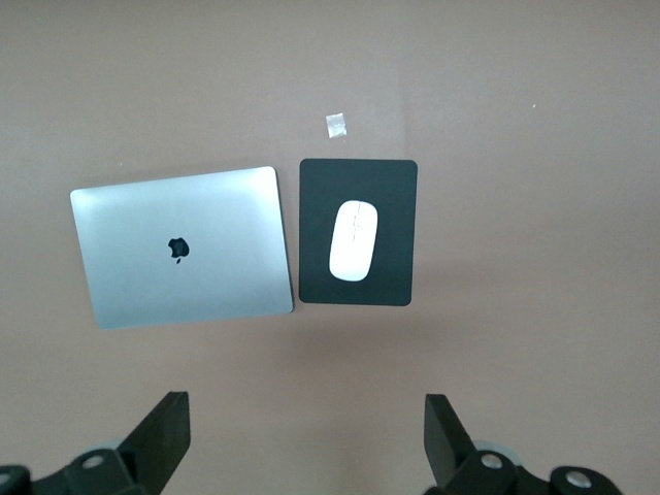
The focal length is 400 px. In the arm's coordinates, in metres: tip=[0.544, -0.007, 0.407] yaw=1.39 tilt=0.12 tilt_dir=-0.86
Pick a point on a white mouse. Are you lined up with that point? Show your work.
White mouse: pixel (355, 239)
Going straight down, the gripper lands at: (346, 244)
Offset right in the picture ≈ 0.012 m
Offset up in the picture ≈ 0.006 m
Picture right, in the arm's axes = (cos(yaw), sin(yaw)) = (cos(1.39), sin(1.39)) = (0.180, 0.984)
Picture up, in the arm's axes = (-sin(yaw), cos(yaw)) = (-0.984, 0.180)
Move = offset right × picture right + offset up × picture up = 0.012 × (0.180, 0.984) + 0.006 × (-0.984, 0.180) = (-0.004, 0.013) m
Target = tip + move = (0.544, -0.007) + (-0.004, 0.013) = (0.540, 0.006) m
Distance to move = √((-0.004)² + 0.013²) = 0.014 m
Lined up (within 0.02 m)? 0.014 < 0.02, so yes
